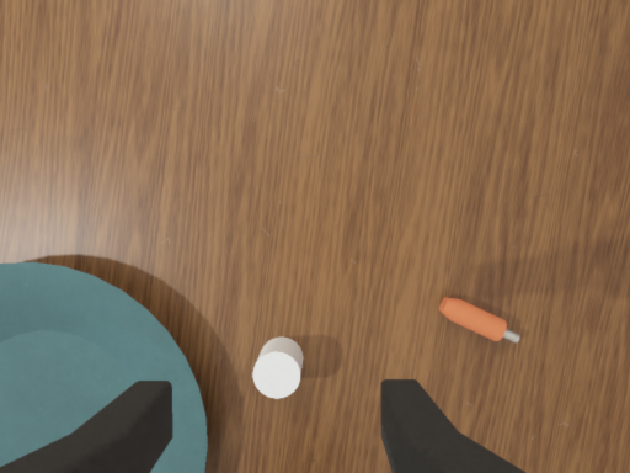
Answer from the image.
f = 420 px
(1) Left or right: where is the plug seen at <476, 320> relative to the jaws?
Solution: right
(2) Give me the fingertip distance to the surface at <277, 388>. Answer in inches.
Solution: 4.3in
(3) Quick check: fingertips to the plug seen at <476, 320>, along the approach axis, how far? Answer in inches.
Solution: 4.4in
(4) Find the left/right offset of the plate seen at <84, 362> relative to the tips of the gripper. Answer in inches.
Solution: 4.7in to the left
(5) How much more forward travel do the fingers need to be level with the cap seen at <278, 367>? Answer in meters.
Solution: 0.102m
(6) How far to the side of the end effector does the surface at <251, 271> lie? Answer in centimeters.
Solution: 2.5cm to the left
